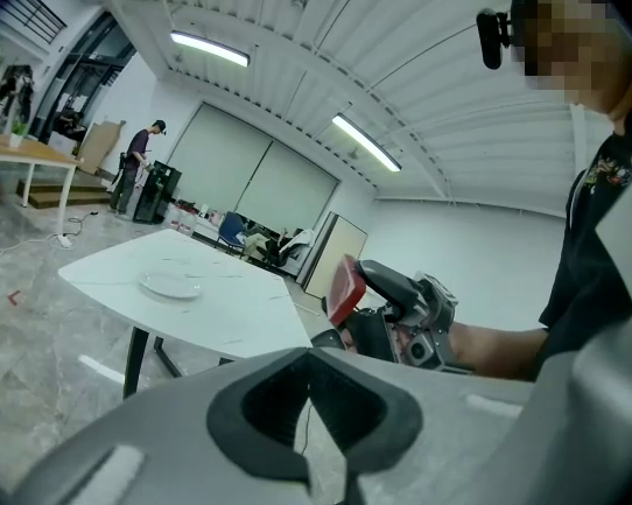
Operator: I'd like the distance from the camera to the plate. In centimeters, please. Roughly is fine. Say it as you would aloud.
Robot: Forty centimetres
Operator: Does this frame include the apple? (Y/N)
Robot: N
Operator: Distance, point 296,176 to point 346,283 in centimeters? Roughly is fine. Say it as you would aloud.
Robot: Four hundred sixteen centimetres
